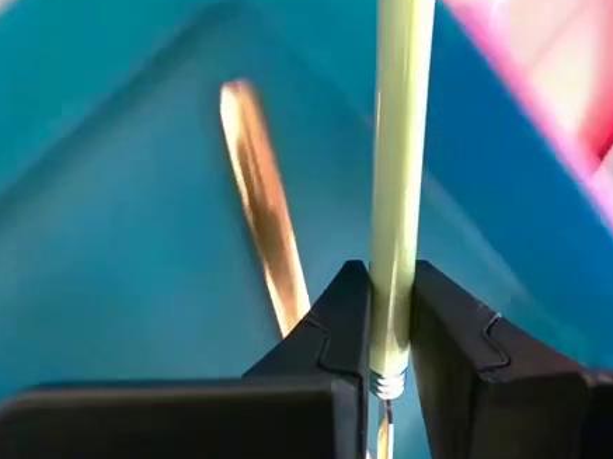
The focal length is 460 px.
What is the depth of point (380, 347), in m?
0.093
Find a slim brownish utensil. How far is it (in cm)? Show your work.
Pixel: (256, 169)
Edge pixels: (245, 212), (285, 201)
Apparent span = sqrt((285 - 245)^2 + (212 - 201)^2) = 41 px
True span: about 1.4 cm
Depth = focal length * true span / apparent span = 460 * 1.4 / 41 = 15.7 cm
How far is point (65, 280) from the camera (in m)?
0.140
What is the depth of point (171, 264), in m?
0.151
